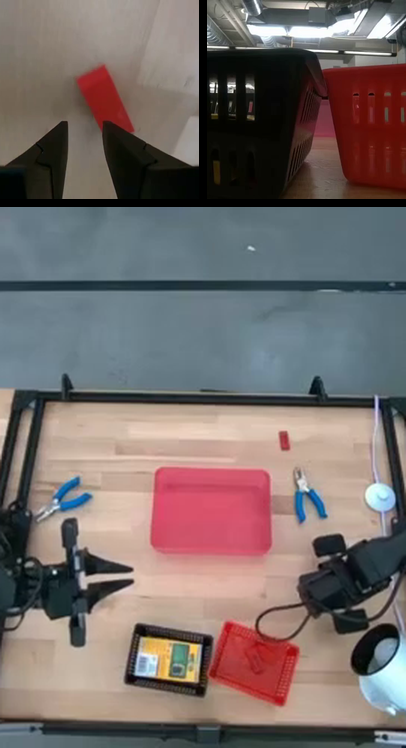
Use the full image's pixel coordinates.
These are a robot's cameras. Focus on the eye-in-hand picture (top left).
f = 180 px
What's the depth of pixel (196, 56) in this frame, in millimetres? 121 millimetres
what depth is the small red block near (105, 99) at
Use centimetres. 11.0 centimetres
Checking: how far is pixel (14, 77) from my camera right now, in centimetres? 10.1 centimetres
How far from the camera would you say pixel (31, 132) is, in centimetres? 11.6 centimetres
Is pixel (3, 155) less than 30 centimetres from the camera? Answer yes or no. yes
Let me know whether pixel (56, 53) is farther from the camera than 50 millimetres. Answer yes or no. yes
